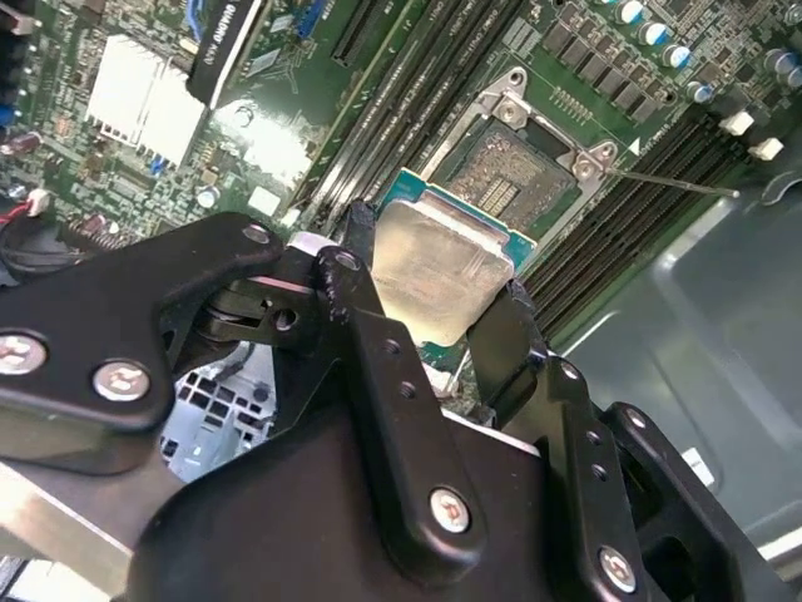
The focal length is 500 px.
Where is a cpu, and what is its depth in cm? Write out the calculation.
Pixel: (441, 266)
Opposite edges: (374, 232), (491, 301)
Span in the image = sqrt((491 - 374)^2 + (301 - 232)^2) = 136 px
Physical span ≈ 4.1 cm
Depth = focal length * physical span / span in the image = 500 * 4.1 / 136 = 15.1 cm
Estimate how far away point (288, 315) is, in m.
0.11
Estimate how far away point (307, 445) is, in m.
0.07
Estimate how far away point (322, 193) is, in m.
0.24
